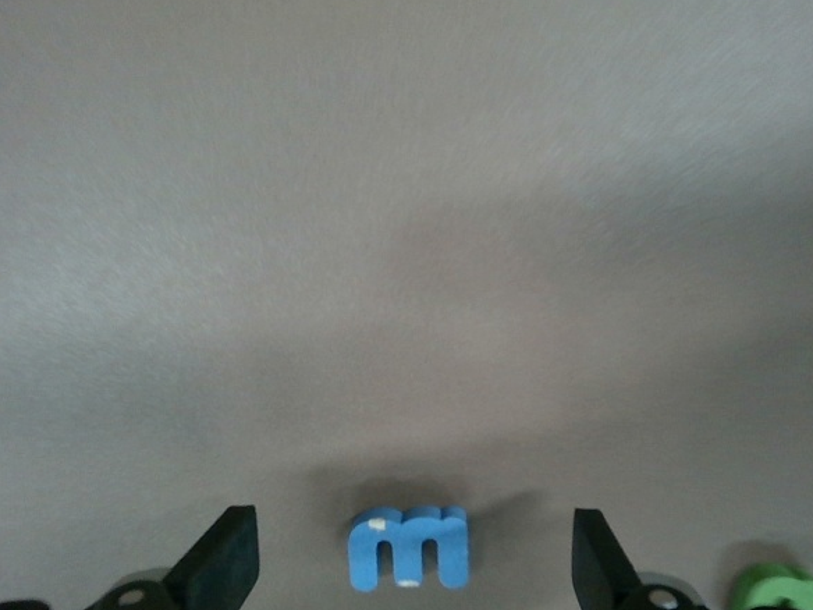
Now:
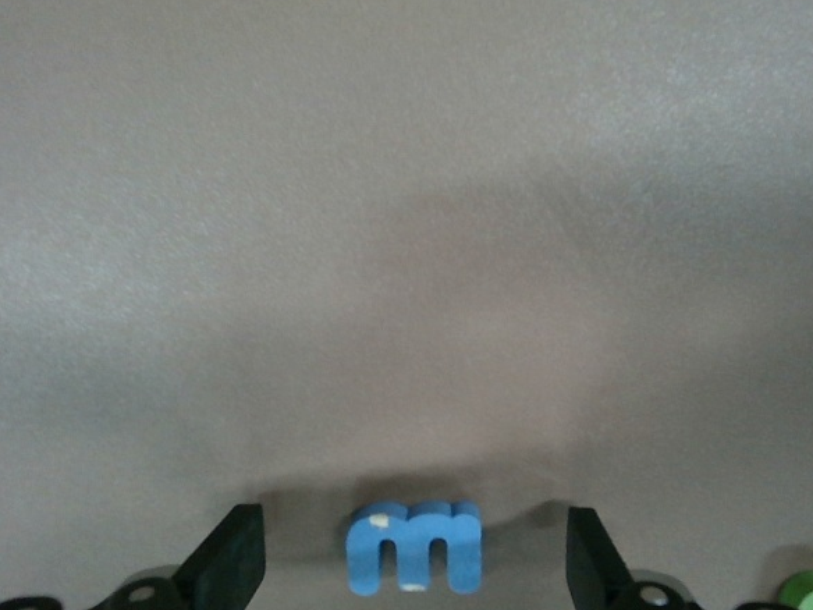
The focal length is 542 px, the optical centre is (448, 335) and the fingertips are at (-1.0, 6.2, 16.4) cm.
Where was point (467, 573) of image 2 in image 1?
[455, 570]
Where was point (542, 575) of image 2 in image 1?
[524, 569]
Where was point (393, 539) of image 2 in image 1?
[389, 540]
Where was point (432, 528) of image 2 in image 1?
[424, 530]
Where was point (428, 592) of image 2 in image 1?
[421, 588]
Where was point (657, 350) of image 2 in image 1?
[638, 353]
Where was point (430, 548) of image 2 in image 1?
[423, 548]
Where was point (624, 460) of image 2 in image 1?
[601, 457]
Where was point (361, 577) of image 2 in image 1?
[361, 575]
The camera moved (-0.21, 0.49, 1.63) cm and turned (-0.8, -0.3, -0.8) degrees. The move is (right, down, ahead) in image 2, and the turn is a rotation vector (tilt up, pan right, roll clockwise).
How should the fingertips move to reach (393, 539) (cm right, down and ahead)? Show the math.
In image 1: (389, 540)
Lens distortion: small
Without the rotation = (389, 540) rotated by (0.8, 0.3, 0.8) degrees = (389, 530)
Disparity in y = 530 - 539 = -9 px, too small to triangulate
Depth ≈ 14.5 cm
Right of the camera = (x - centre x) × depth / focal length = (393 - 448) × 14.5 / 542 = -1.5 cm
Down from the camera = (y - centre y) × depth / focal length = (539 - 335) × 14.5 / 542 = 5.5 cm
Offset = (right, down, depth) - fingertips = (-1.5, 5.5, 14.5) - (-1.0, 6.2, 16.4) = (-0.5, -0.7, -1.9) cm
Between the fingers? yes
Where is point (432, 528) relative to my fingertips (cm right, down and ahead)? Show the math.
In image 1: (424, 530)
Lens distortion: small
Without the rotation = (424, 530) rotated by (0.8, 0.3, 0.8) degrees = (424, 521)
Disparity in x = 424 - 432 = -8 px, too small to triangulate
Depth ≈ 14.5 cm
Right of the camera = (x - centre x) × depth / focal length = (432 - 448) × 14.5 / 542 = -0.4 cm
Down from the camera = (y - centre y) × depth / focal length = (528 - 335) × 14.5 / 542 = 5.2 cm
Offset = (right, down, depth) - fingertips = (-0.4, 5.2, 14.5) - (-1.0, 6.2, 16.4) = (0.6, -1.0, -1.9) cm
Between the fingers? maybe
